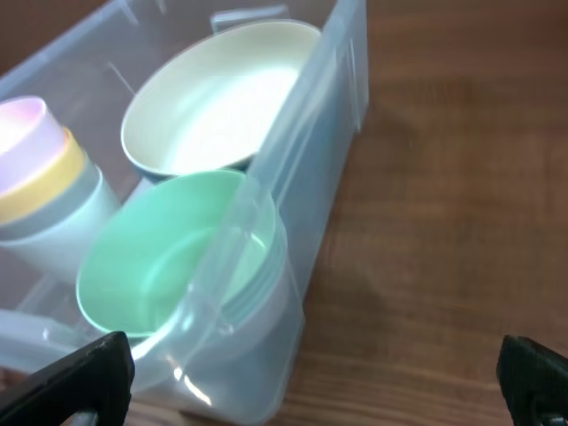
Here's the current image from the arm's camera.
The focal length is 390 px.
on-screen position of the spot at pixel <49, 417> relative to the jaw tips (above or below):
below
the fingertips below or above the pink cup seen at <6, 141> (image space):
below
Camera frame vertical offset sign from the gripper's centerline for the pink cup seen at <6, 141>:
up
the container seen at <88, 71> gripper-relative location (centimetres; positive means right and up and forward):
-22.8, 4.2, 31.1
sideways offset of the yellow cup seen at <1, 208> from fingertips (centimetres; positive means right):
-17.6
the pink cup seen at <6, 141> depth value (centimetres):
20.5
